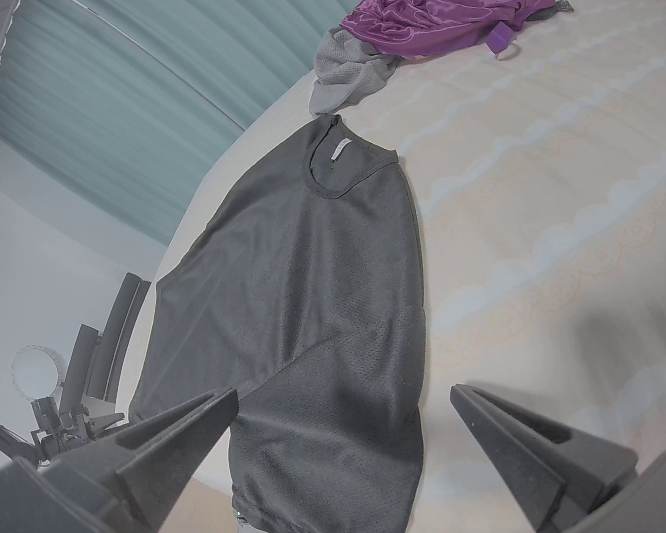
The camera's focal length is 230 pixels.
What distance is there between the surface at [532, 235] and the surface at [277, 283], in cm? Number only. 19.2
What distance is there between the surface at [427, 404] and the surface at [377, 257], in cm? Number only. 9.3
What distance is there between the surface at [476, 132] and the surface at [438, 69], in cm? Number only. 17.0
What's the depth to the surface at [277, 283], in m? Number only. 0.209
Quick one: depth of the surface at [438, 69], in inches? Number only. 9.1
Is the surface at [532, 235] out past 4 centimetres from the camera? yes
